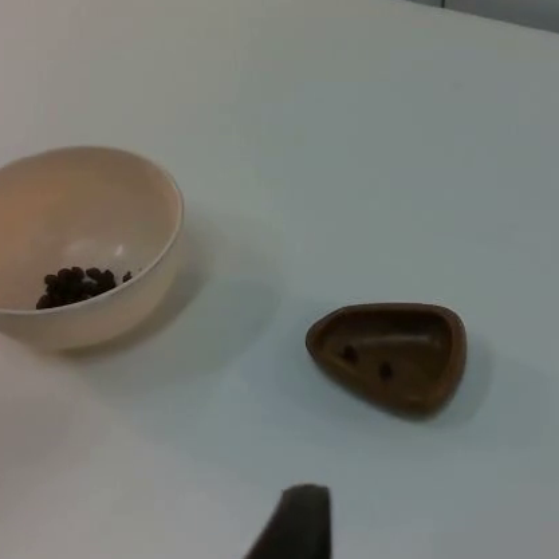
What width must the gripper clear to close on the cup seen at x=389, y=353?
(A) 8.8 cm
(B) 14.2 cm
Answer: (A)
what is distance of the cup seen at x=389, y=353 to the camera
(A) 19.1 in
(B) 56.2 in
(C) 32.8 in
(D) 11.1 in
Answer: (A)
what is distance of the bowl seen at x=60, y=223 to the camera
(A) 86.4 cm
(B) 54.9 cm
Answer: (B)
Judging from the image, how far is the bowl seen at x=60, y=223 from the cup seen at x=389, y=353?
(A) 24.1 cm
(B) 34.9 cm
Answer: (A)
